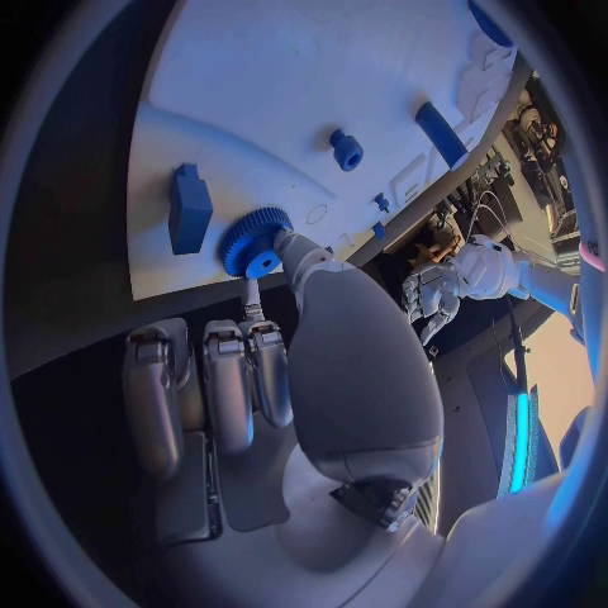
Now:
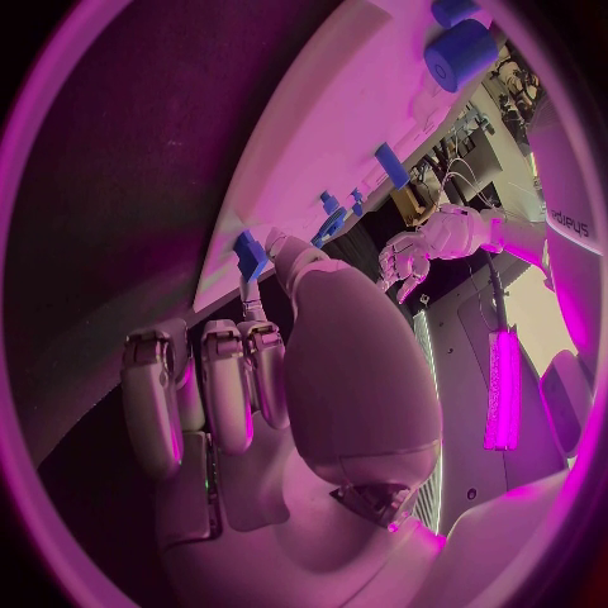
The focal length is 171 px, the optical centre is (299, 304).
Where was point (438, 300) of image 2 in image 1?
[447, 354]
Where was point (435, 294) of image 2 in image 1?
[445, 347]
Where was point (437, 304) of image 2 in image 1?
[446, 358]
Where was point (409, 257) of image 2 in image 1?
[436, 292]
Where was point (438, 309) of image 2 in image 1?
[447, 363]
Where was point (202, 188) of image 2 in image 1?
moved
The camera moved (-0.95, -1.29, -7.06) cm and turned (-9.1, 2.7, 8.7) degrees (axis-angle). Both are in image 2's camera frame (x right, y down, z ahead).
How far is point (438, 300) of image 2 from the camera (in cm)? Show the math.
In image 1: (447, 354)
Lens distortion: too large to triangulate
Estimated depth ≈ 250.0 cm
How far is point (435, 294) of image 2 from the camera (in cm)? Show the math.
In image 1: (445, 347)
Lens distortion: too large to triangulate
Estimated depth ≈ 257.3 cm
